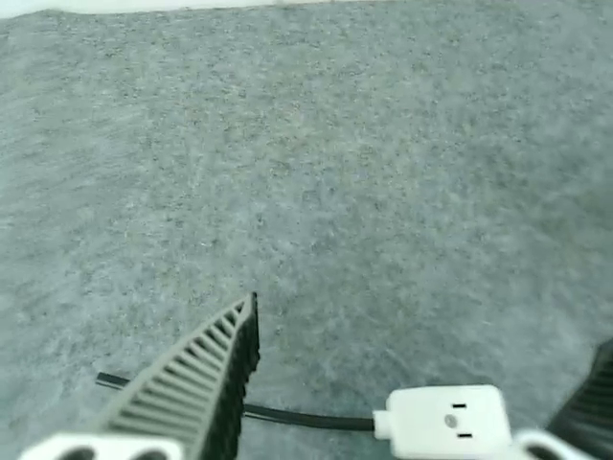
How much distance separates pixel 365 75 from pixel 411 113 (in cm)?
4.9

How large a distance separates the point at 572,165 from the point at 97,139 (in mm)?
320

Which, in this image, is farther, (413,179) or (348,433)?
(413,179)

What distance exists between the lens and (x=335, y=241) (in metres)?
0.254

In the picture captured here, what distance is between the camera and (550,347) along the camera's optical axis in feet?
0.751

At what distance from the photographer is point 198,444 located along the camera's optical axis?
0.075 m

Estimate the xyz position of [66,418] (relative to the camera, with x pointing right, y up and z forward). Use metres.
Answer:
(-0.110, -0.085, 0.199)

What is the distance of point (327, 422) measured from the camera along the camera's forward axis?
0.202 meters

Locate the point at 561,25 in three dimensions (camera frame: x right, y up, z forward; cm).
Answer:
(22.5, 18.2, 38.1)

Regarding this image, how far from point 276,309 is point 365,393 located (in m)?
0.062

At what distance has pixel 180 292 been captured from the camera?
0.764ft

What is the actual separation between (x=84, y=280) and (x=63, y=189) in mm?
65

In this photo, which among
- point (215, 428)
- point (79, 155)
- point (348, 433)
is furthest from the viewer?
point (79, 155)

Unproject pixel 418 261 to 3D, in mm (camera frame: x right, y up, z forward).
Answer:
(65, -17, 251)

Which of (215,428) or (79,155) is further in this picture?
(79,155)

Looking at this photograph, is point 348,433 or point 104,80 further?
point 104,80

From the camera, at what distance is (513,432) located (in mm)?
206

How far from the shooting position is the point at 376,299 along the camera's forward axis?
23.7cm

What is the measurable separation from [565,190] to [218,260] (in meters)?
0.228

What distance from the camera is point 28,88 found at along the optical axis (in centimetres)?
30.4

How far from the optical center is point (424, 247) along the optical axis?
0.256 metres

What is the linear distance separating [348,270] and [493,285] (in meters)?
0.083

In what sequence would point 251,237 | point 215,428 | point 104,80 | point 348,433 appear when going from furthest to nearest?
point 104,80 > point 251,237 > point 348,433 > point 215,428
